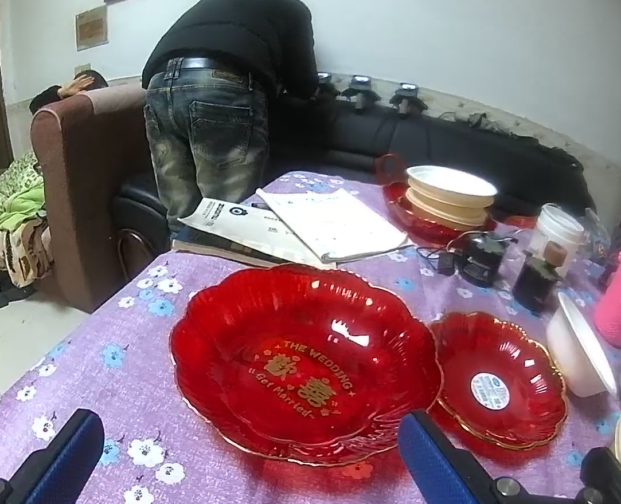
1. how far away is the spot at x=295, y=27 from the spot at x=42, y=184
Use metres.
1.24 m
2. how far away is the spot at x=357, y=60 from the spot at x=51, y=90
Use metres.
1.47 m
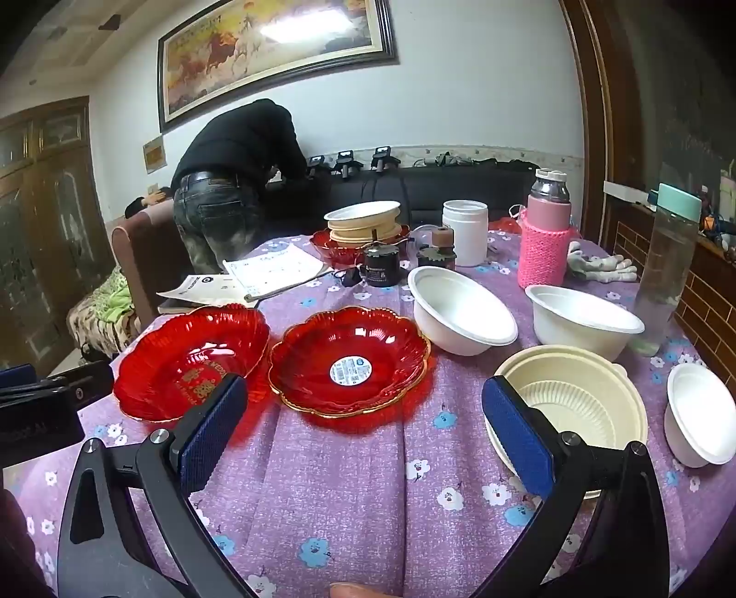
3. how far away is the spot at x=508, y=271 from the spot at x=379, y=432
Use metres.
0.36 m
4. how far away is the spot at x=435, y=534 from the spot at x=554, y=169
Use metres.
1.88 m
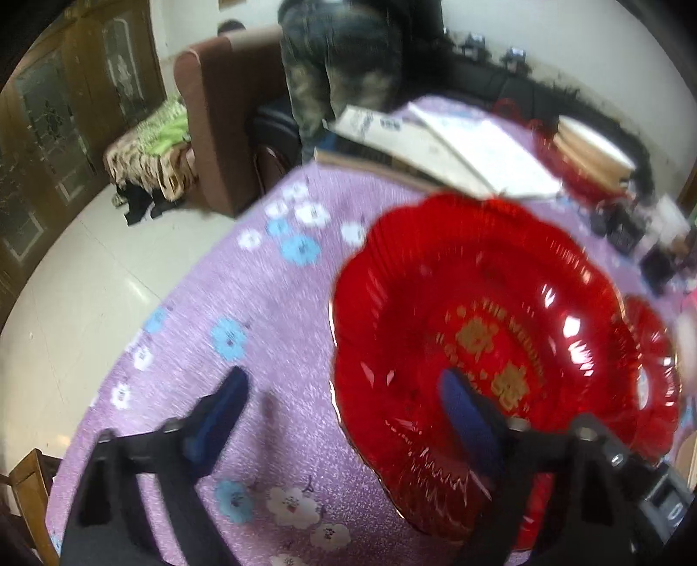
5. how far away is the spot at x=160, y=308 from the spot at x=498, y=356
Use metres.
0.22 m
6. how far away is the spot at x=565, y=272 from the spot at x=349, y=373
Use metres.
0.16 m
